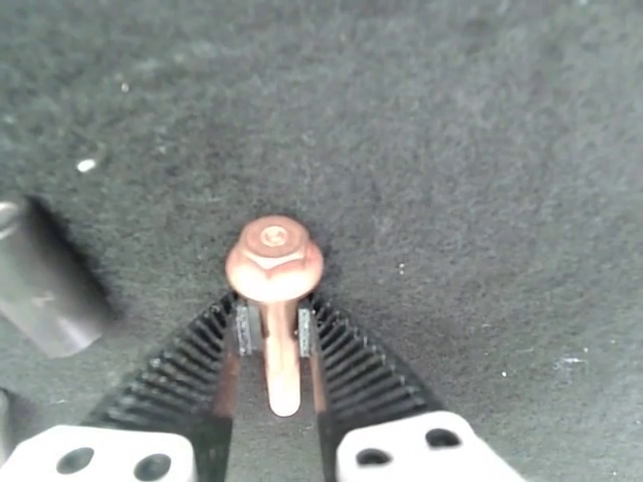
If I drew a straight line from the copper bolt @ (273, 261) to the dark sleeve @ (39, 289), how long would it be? 6.2 cm
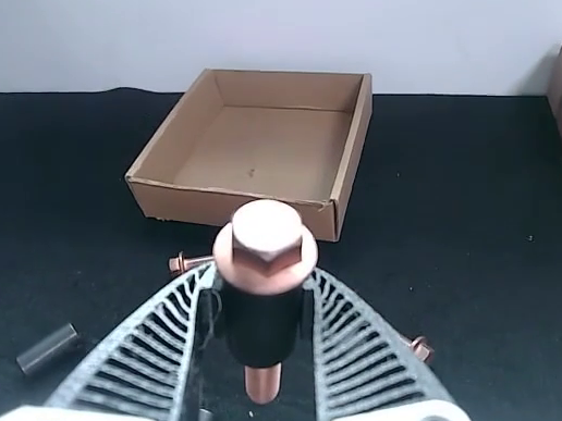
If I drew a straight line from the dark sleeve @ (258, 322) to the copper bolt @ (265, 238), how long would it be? 2.3 cm
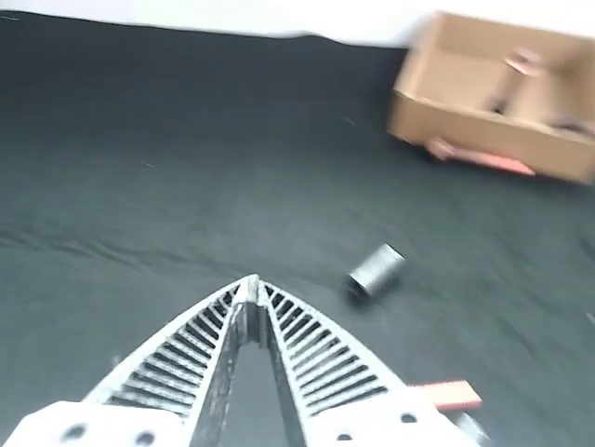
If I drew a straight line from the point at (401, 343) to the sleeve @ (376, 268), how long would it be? 6.0 cm
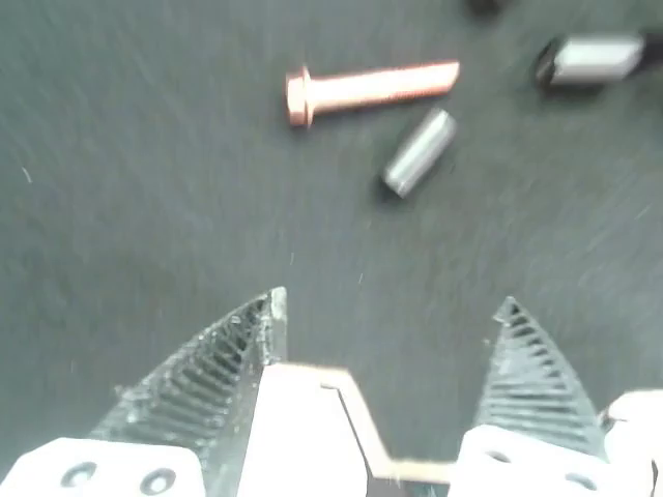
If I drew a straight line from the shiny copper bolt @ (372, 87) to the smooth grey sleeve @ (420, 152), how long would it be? 3.7 cm
